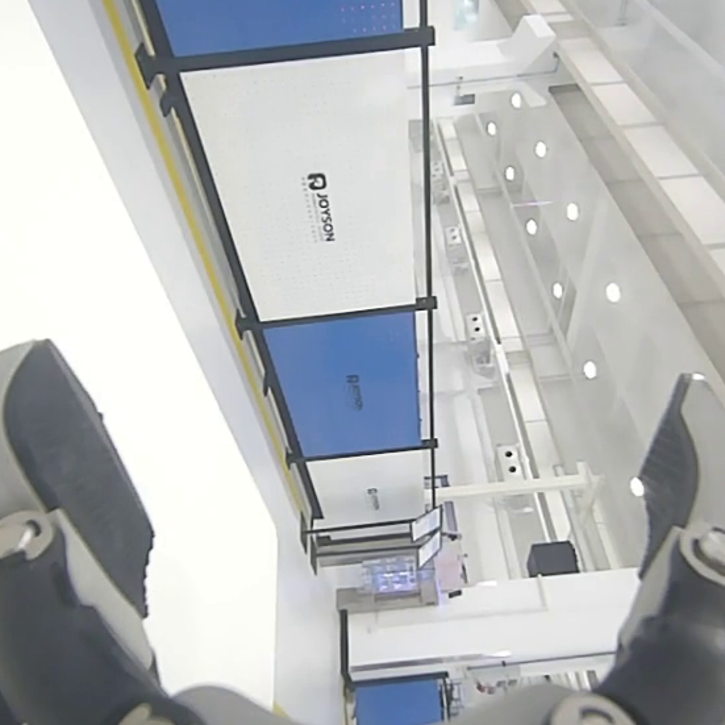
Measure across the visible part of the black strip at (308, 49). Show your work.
Real size ≈ 81.4 cm
Edges: (154, 67), (434, 35)
Size in pixels = √((434 - 154)² + (67 - 35)²) = 282 px
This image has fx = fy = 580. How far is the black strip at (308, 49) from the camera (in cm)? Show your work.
Distance from the camera = focal length × real size / size in pixels = 580 × 81.4 / 282 = 167.4 cm
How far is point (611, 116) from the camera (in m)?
4.787
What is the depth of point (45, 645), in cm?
6.9
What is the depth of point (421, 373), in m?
2.671
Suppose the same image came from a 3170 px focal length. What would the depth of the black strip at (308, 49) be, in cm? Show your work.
Distance from the camera = focal length × real size / size in pixels = 3170 × 81.4 / 282 = 915.0 cm
